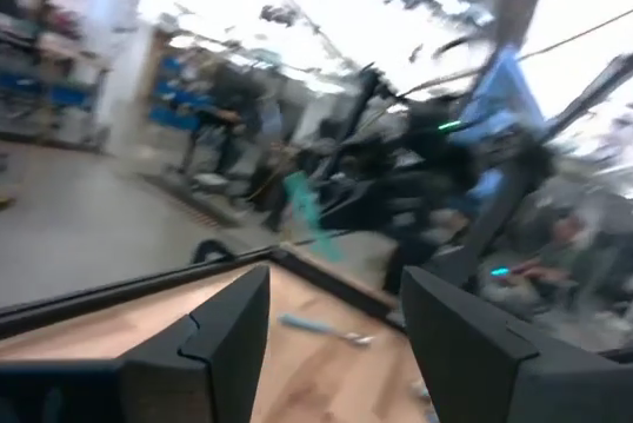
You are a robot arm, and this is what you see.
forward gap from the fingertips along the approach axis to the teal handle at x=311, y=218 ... 29.4 centimetres
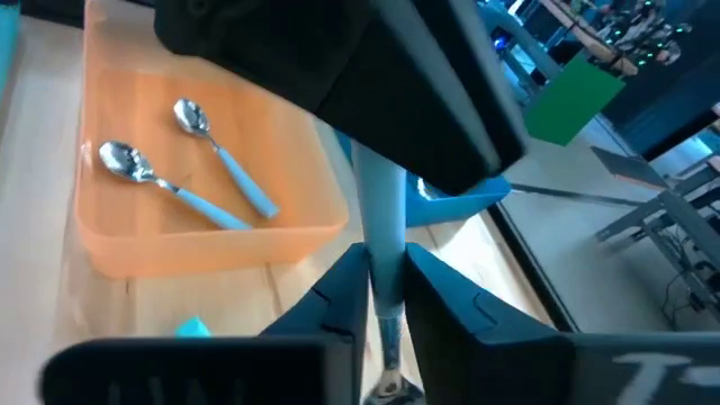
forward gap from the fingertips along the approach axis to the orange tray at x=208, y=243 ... 13.1 centimetres
